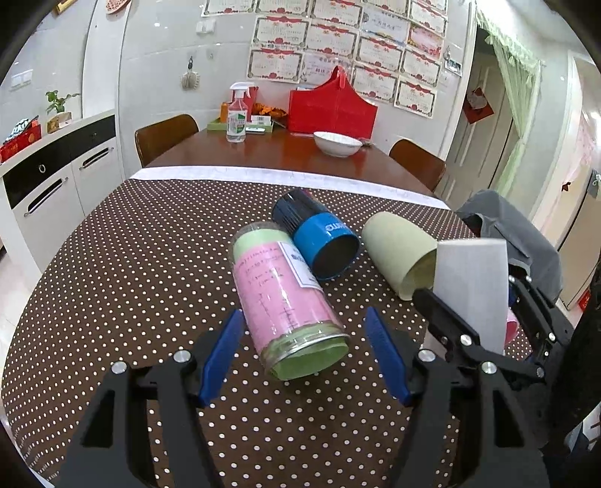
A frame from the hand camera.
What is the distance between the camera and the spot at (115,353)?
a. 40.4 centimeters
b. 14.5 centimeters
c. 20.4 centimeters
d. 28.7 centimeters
b
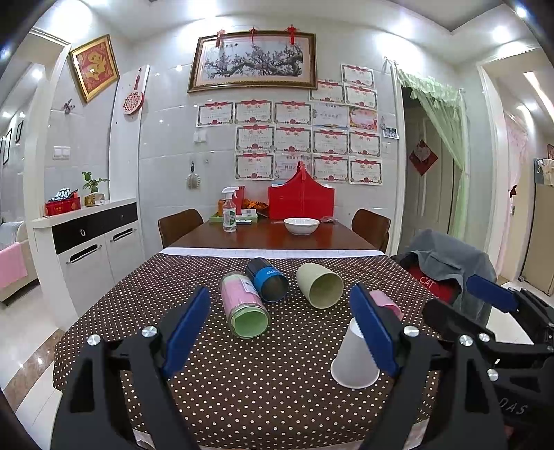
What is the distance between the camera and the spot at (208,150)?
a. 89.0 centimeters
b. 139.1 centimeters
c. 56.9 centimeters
b
